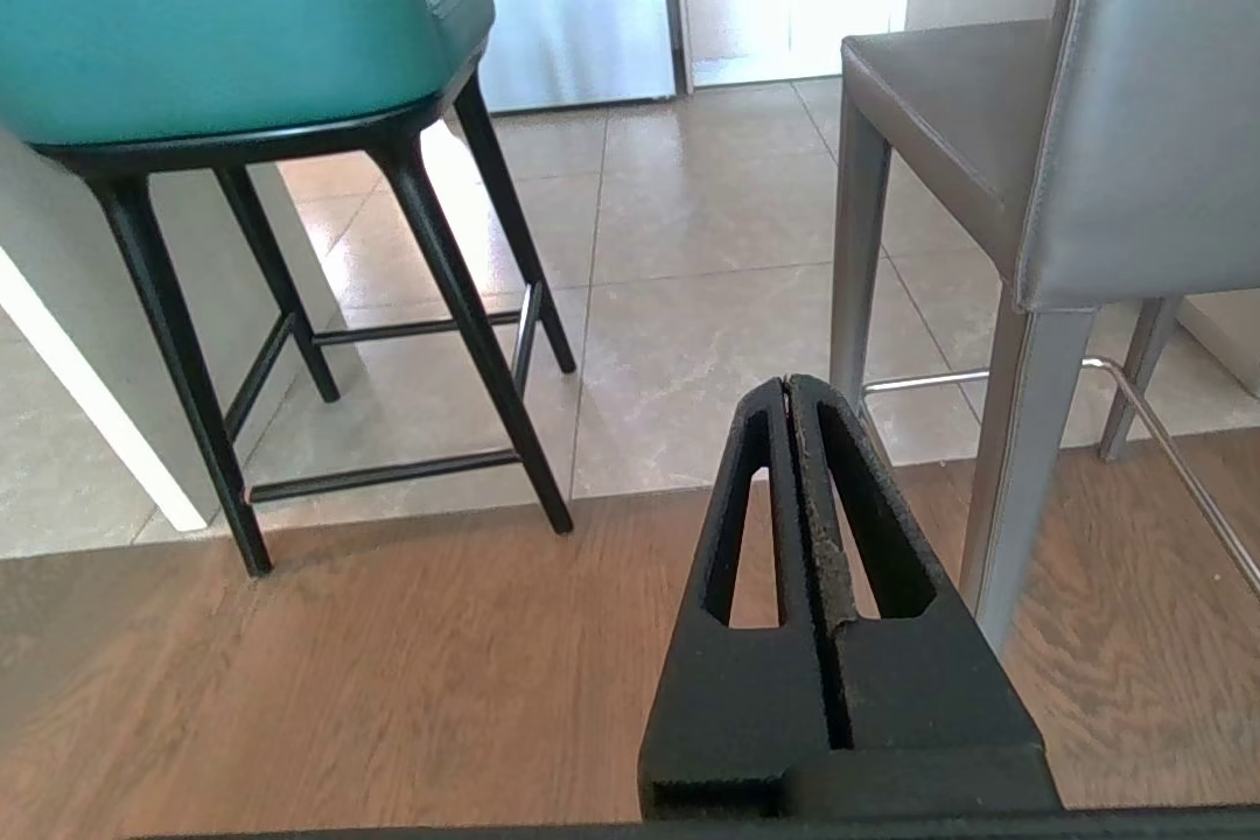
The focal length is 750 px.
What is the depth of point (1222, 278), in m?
0.392
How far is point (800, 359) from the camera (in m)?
1.290
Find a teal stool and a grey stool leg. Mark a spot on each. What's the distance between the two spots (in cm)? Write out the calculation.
Teal stool: pixel (141, 89), depth ≈ 59.5 cm
Grey stool leg: pixel (1037, 336), depth ≈ 41.0 cm
Offset across the image ≈ 67.7 cm
Depth offset = 59.5 - 41.0 = 18.5 cm
Distance = sqrt(offset across the image^2 + depth offset^2) = sqrt(67.7^2 + 18.5^2) = 70.2 cm
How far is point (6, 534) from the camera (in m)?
1.060
